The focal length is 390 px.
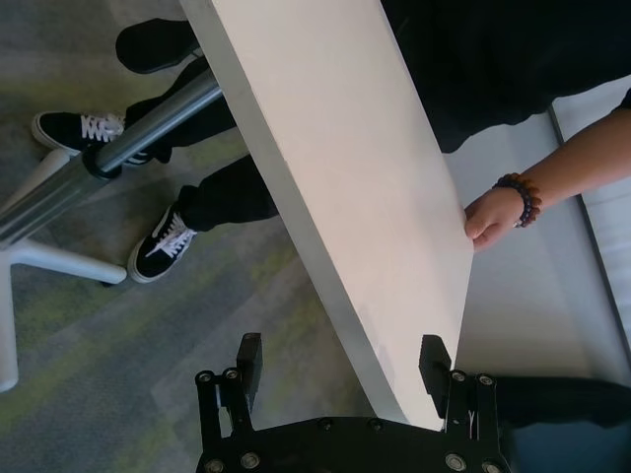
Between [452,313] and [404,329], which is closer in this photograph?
[404,329]

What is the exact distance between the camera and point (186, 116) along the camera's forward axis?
1.382ft

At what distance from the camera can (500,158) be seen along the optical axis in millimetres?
1278

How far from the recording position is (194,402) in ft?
3.32

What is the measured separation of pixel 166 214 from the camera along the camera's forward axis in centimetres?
103.5

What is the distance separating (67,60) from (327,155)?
3.551 feet

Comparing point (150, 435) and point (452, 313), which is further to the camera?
point (150, 435)

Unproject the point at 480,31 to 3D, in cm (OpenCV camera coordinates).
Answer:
(22.5, -28.4, 52.5)

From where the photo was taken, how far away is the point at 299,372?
4.606ft

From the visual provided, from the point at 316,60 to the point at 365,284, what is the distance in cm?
14.6

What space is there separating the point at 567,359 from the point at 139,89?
1.74 m

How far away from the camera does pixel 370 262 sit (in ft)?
0.73

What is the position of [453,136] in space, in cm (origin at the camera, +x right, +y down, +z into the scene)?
(23.8, -17.7, 67.0)

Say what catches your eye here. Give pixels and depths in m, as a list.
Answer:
- tabletop (345,168): 0.236 m
- grey metal post (149,129): 0.438 m

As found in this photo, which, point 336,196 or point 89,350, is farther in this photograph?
point 89,350

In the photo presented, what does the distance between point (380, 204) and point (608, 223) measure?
1.28 metres

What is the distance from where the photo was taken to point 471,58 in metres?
0.55

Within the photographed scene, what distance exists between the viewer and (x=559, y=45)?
0.51 metres
